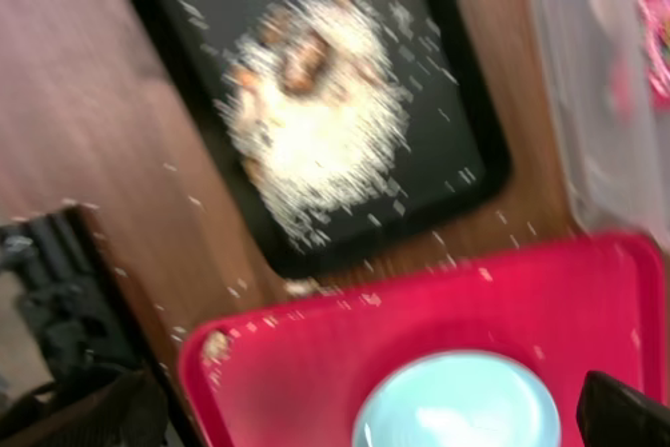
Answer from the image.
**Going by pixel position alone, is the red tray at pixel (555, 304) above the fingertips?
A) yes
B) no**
A

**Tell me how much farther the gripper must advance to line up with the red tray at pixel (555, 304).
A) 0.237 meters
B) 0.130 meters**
A

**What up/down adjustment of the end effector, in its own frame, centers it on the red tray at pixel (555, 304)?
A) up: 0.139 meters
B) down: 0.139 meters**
B

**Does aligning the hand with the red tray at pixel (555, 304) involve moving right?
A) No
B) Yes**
B

